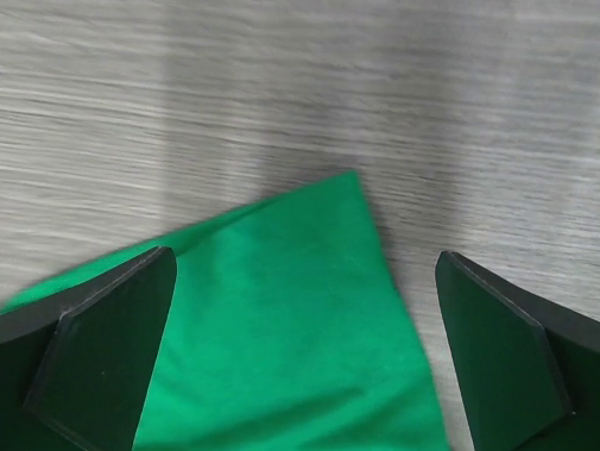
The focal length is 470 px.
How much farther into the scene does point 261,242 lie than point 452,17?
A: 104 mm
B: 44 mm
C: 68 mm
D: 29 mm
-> D
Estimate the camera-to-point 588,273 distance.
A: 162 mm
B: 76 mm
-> A
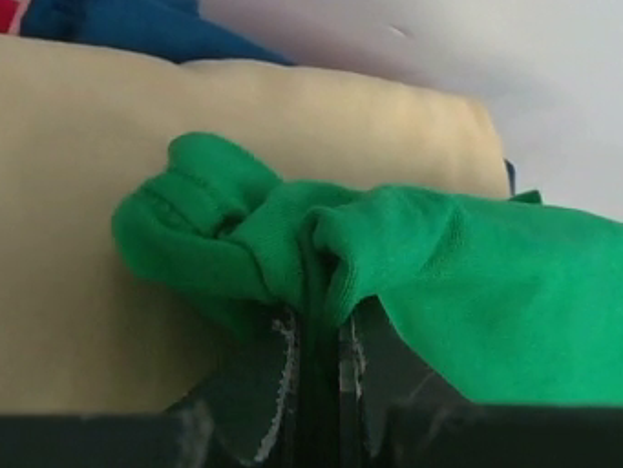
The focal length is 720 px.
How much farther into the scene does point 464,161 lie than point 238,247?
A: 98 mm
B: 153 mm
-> B
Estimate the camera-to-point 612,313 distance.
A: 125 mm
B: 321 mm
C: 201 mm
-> C
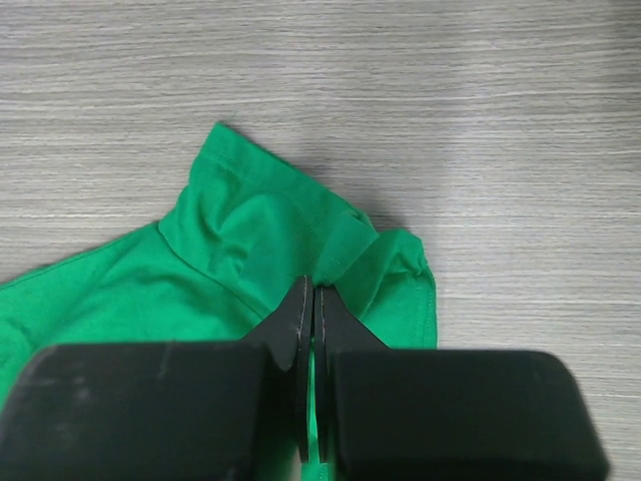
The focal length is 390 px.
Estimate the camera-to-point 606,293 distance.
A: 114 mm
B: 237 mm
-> B
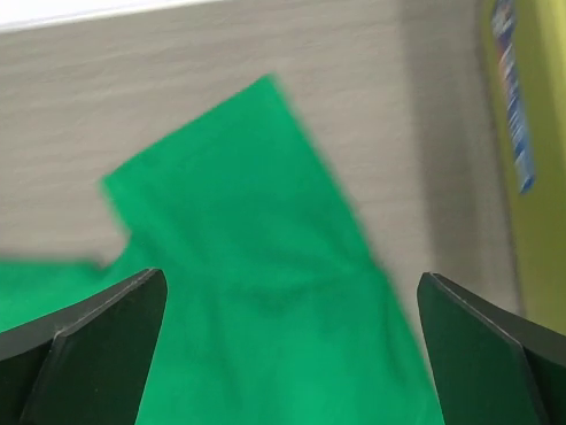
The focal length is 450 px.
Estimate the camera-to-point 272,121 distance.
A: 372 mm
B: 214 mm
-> A
